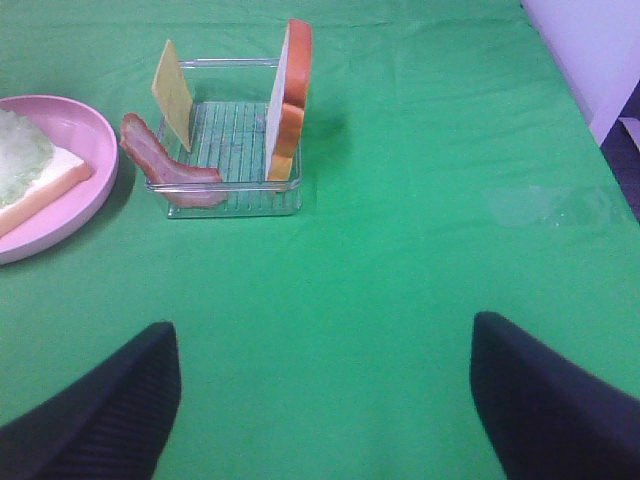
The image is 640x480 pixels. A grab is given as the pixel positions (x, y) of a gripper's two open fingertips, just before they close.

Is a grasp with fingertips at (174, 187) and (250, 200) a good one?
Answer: No

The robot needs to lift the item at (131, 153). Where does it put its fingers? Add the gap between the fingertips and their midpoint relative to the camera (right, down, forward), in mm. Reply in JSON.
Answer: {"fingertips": [[206, 224], [216, 165]], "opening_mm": 74, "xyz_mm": [-101, -27, 468]}

